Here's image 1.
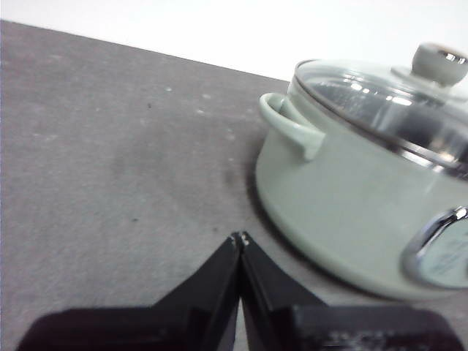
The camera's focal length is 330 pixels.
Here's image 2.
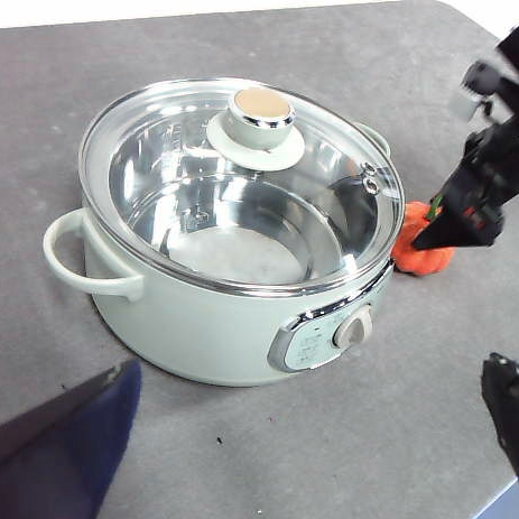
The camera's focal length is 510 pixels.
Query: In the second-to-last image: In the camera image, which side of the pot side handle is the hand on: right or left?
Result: Left.
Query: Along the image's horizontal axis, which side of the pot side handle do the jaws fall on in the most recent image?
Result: Right.
